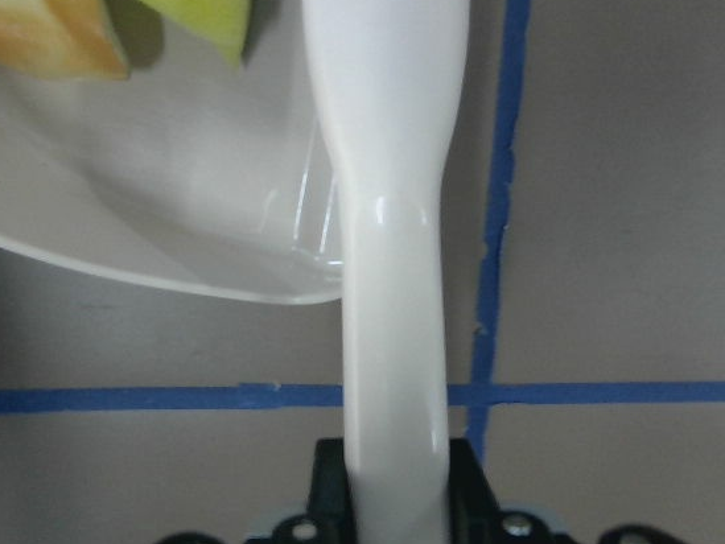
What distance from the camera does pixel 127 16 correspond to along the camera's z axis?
21.1 centimetres

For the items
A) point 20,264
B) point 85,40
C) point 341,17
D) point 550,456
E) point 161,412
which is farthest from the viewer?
point 550,456

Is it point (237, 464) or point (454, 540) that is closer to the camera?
point (454, 540)

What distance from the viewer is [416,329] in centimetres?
14.1

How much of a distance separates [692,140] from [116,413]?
0.863ft

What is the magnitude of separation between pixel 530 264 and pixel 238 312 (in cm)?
12.2

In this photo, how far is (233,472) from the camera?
262 millimetres

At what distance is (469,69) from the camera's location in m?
0.235

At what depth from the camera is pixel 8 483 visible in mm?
252

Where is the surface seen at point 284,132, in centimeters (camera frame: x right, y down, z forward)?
(-2.9, -5.2, 22.4)

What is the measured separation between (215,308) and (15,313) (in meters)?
0.077

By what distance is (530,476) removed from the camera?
0.280m

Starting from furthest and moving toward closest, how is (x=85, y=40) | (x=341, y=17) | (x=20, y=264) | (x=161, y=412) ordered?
1. (x=161, y=412)
2. (x=20, y=264)
3. (x=85, y=40)
4. (x=341, y=17)

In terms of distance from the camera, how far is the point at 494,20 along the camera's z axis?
0.232 m

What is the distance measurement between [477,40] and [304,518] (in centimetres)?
18.7

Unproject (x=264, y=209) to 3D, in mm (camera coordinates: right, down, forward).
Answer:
(-36, -23, 227)

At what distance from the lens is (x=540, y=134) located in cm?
24.5

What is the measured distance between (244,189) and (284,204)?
0.62 inches

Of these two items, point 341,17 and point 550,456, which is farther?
point 550,456

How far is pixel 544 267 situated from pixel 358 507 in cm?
15.5

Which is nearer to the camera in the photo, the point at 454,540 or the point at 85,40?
the point at 454,540

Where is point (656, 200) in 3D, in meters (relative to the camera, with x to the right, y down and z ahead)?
(0.124, -0.030, 0.258)

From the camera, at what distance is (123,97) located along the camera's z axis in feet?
0.711
